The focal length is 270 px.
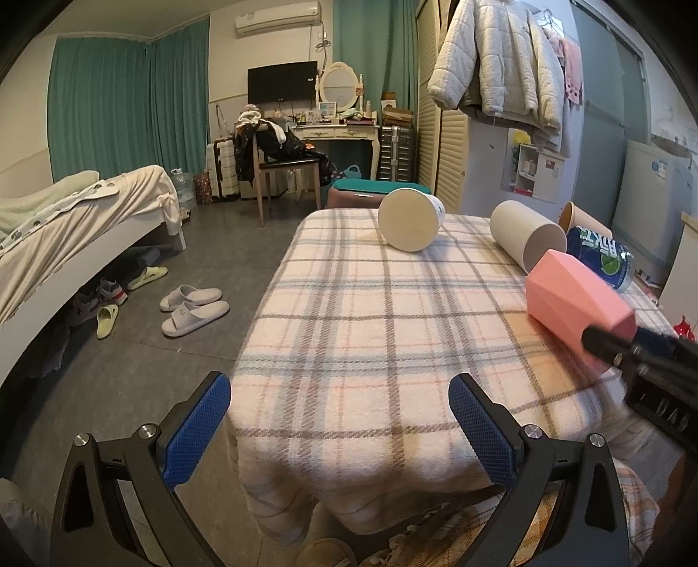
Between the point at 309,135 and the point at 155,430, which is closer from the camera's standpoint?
the point at 155,430

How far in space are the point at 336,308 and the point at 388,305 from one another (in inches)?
1.59

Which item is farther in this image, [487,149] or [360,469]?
[487,149]

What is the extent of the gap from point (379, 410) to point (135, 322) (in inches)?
48.55

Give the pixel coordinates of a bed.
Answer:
[79,218]

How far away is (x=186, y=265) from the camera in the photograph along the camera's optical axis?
1347 mm

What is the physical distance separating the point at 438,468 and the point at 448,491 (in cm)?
3.4

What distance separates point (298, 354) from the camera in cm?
16.8

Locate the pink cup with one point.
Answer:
(576, 301)

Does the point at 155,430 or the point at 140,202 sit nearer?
the point at 155,430

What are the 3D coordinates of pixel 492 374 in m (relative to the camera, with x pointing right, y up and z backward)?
(0.099, -0.049, -0.149)

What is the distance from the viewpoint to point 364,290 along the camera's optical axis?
0.746 ft

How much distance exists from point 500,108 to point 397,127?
1.38 metres

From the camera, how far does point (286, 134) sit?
5.129 feet

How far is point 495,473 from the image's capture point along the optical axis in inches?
2.41

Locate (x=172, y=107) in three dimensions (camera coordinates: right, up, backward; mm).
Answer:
(-2013, 2323, -2153)

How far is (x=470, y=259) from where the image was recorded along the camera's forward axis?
0.28 metres

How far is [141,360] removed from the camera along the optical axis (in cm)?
77.7

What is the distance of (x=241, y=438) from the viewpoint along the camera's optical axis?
4.83 inches
